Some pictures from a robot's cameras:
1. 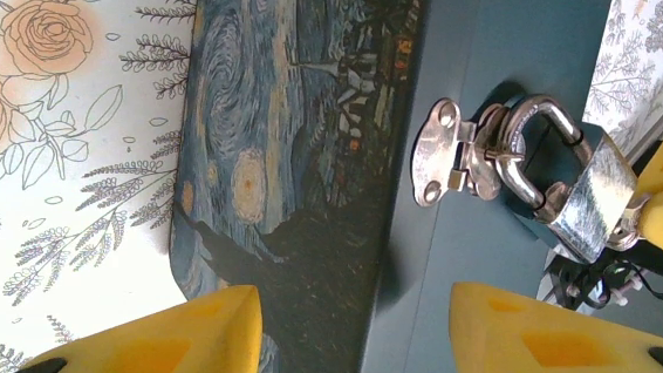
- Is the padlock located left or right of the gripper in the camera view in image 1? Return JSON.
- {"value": "right"}
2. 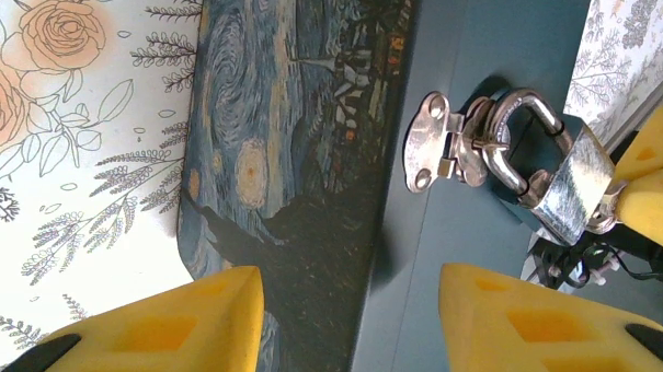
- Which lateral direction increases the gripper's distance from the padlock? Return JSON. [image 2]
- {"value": "left"}
